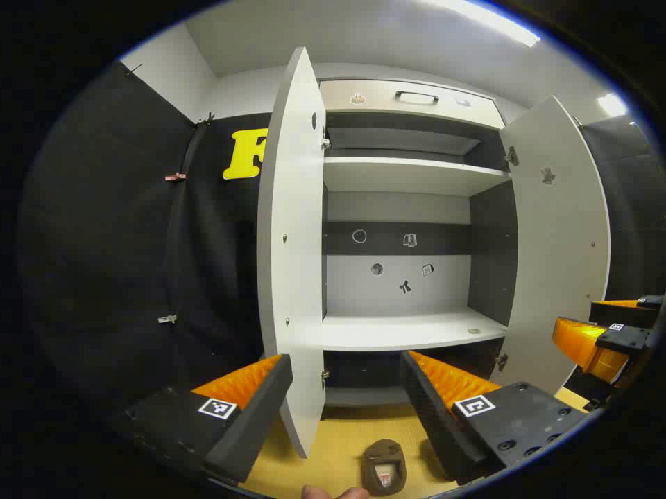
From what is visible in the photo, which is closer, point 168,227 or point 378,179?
point 378,179

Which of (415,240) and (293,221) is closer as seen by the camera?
(293,221)

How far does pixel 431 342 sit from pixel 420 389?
1.240 ft

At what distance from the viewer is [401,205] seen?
686mm

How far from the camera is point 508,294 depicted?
0.420 m

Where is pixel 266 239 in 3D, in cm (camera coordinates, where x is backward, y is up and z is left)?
(-18.4, 1.0, 5.8)

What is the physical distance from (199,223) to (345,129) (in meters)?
0.750

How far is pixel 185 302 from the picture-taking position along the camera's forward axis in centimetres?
81.6

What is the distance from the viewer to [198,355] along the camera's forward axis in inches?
31.80

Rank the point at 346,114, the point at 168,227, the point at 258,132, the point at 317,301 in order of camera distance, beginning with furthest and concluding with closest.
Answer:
the point at 258,132 → the point at 168,227 → the point at 346,114 → the point at 317,301

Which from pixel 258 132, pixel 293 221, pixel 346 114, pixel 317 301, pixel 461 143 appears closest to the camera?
pixel 293 221

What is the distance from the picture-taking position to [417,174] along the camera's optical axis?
0.497 m

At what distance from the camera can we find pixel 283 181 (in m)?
0.207

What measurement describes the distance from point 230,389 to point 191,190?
1.052 meters

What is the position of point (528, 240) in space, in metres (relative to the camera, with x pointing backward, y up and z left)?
(-0.350, 0.024, -0.433)

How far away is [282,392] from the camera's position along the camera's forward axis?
11.2cm

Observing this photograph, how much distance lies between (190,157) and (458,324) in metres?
1.318

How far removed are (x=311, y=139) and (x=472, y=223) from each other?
616 mm

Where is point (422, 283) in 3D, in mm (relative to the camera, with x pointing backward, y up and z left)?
(-677, -125, -294)

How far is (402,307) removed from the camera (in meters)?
0.680

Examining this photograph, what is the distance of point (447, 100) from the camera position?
40.9 cm

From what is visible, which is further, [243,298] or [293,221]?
[243,298]

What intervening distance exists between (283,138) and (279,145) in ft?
0.052
